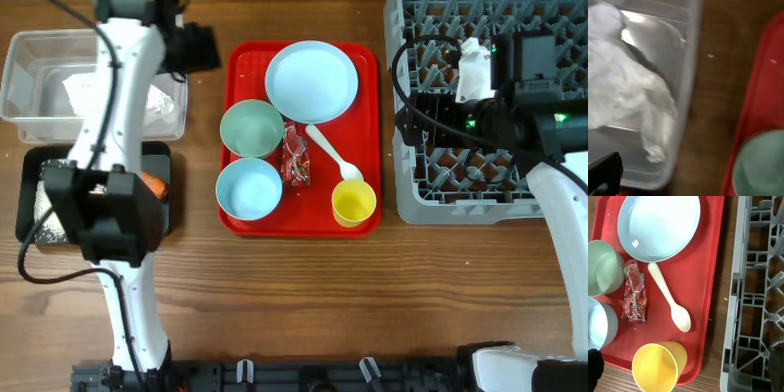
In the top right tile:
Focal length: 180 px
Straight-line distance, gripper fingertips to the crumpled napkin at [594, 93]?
roughly 20.3 cm
